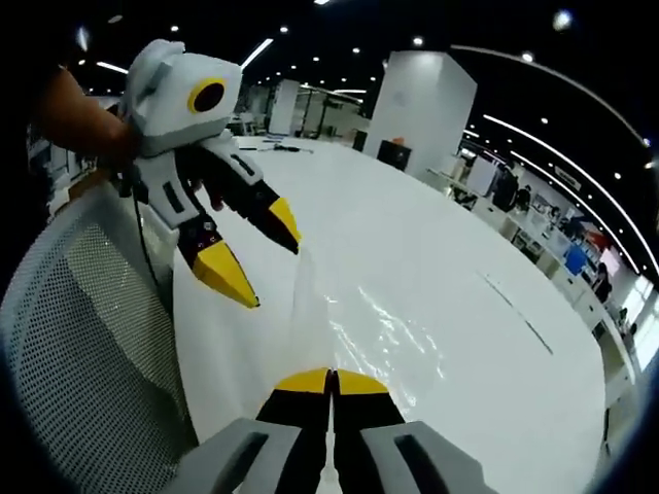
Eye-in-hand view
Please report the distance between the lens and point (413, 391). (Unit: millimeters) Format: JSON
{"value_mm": 189}
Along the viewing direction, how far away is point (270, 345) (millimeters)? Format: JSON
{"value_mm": 202}
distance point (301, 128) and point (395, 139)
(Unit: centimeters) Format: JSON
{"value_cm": 329.9}
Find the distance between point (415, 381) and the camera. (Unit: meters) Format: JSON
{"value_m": 0.200}
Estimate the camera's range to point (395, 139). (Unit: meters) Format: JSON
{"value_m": 2.159}
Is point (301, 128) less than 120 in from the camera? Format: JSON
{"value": false}
